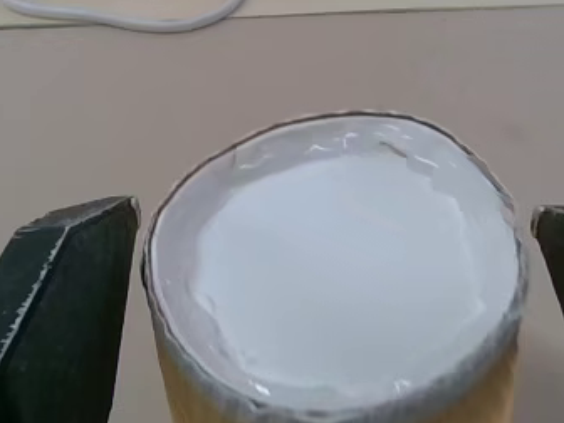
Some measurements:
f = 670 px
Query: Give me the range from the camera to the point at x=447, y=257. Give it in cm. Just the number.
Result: 10
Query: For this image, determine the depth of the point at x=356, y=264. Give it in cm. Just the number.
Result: 10
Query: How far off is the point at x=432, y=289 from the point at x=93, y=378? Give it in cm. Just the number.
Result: 5
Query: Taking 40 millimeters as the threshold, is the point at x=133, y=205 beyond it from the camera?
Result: yes
